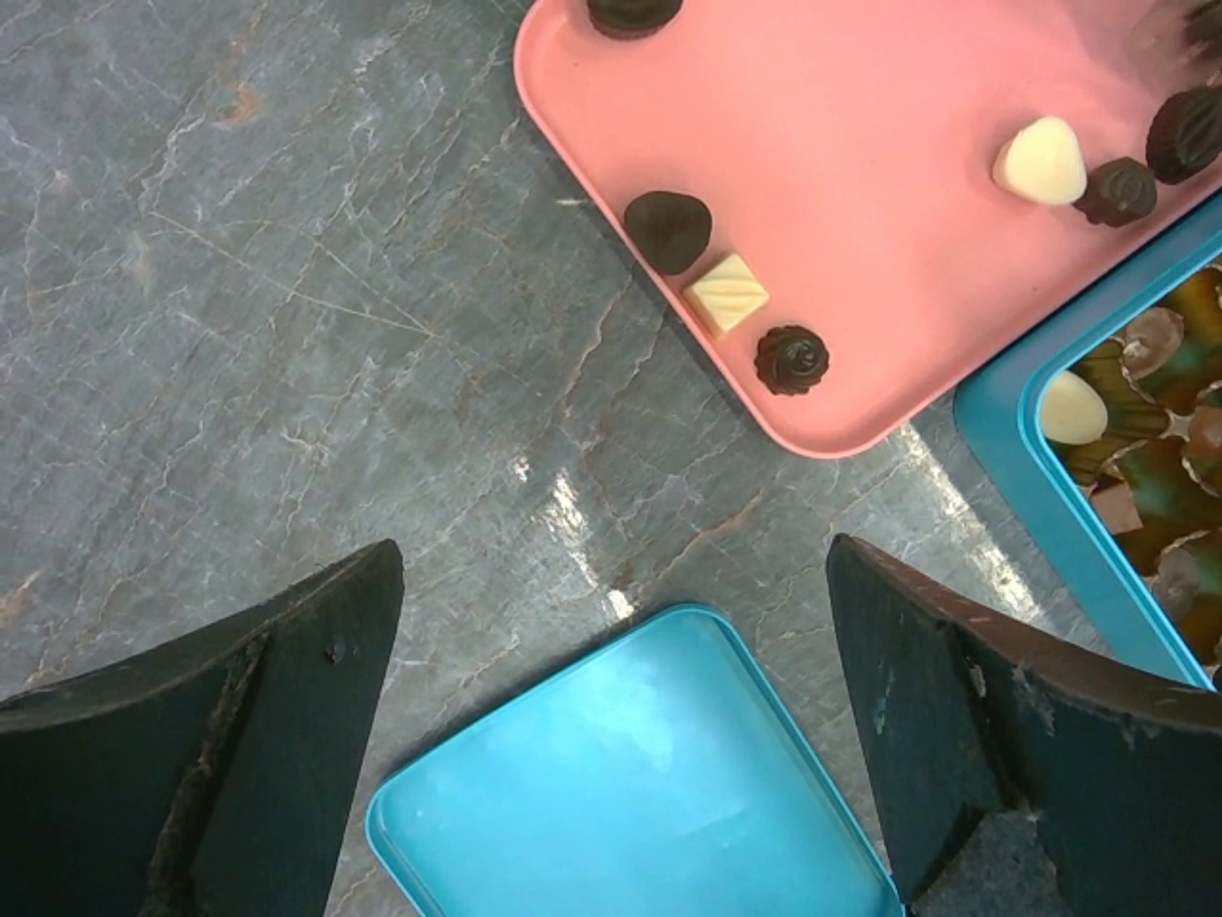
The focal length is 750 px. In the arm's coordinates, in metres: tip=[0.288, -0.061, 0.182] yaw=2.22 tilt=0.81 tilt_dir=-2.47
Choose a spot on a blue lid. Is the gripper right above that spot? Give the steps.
Blue lid: at (652, 784)
Going straight down, the gripper lands at: (630, 476)
Offset right in the picture: about 0.009 m
Offset up in the picture: about -0.137 m
Picture right, in the arm's axes = (cos(yaw), sin(yaw)) = (cos(2.22), sin(2.22)) = (-0.605, 0.797)
Picture up, in the arm's axes = (-sin(yaw), cos(yaw)) = (-0.797, -0.605)
Move = offset right * picture right + offset up * picture up = 0.009 * (-0.605, 0.797) + (-0.137) * (-0.797, -0.605) = (0.104, 0.090) m
Goal = tip + move = (0.288, -0.061) + (0.104, 0.090) = (0.392, 0.029) m
Length of the move = sqrt(0.104^2 + 0.090^2) = 0.138 m
Lined up (within 0.02 m)? 0.138 >= 0.02, so no
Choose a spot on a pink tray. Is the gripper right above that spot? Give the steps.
Pink tray: at (837, 128)
Going straight down, the gripper lands at: (630, 476)
Offset right in the picture: about 0.085 m
Offset up in the picture: about 0.143 m
Picture right, in the arm's axes = (cos(yaw), sin(yaw)) = (cos(2.22), sin(2.22)) = (-0.605, 0.797)
Picture up, in the arm's axes = (-sin(yaw), cos(yaw)) = (-0.797, -0.605)
Move = offset right * picture right + offset up * picture up = 0.085 * (-0.605, 0.797) + 0.143 * (-0.797, -0.605) = (-0.165, -0.019) m
Goal = tip + move = (0.288, -0.061) + (-0.165, -0.019) = (0.123, -0.080) m
Length of the move = sqrt((-0.165)^2 + (-0.019)^2) = 0.166 m
Lined up (within 0.02 m)? 0.166 >= 0.02, so no
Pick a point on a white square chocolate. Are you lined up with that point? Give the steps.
White square chocolate: at (728, 295)
Going straight down, the gripper lands at: (630, 476)
Offset right in the picture: about 0.038 m
Offset up in the picture: about 0.074 m
Picture right, in the arm's axes = (cos(yaw), sin(yaw)) = (cos(2.22), sin(2.22)) = (-0.605, 0.797)
Picture up, in the arm's axes = (-sin(yaw), cos(yaw)) = (-0.797, -0.605)
Move = offset right * picture right + offset up * picture up = 0.038 * (-0.605, 0.797) + 0.074 * (-0.797, -0.605) = (-0.082, -0.014) m
Goal = tip + move = (0.288, -0.061) + (-0.082, -0.014) = (0.206, -0.075) m
Length of the move = sqrt((-0.082)^2 + (-0.014)^2) = 0.083 m
Lined up (within 0.02 m)? 0.083 >= 0.02, so no
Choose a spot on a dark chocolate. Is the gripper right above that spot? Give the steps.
Dark chocolate: at (791, 358)
Going straight down, the gripper lands at: (630, 476)
Offset right in the picture: about 0.064 m
Offset up in the picture: about 0.049 m
Picture right, in the arm's axes = (cos(yaw), sin(yaw)) = (cos(2.22), sin(2.22)) = (-0.605, 0.797)
Picture up, in the arm's axes = (-sin(yaw), cos(yaw)) = (-0.797, -0.605)
Move = offset right * picture right + offset up * picture up = 0.064 * (-0.605, 0.797) + 0.049 * (-0.797, -0.605) = (-0.078, 0.021) m
Goal = tip + move = (0.288, -0.061) + (-0.078, 0.021) = (0.210, -0.040) m
Length of the move = sqrt((-0.078)^2 + 0.021^2) = 0.081 m
Lined up (within 0.02 m)? 0.081 >= 0.02, so no
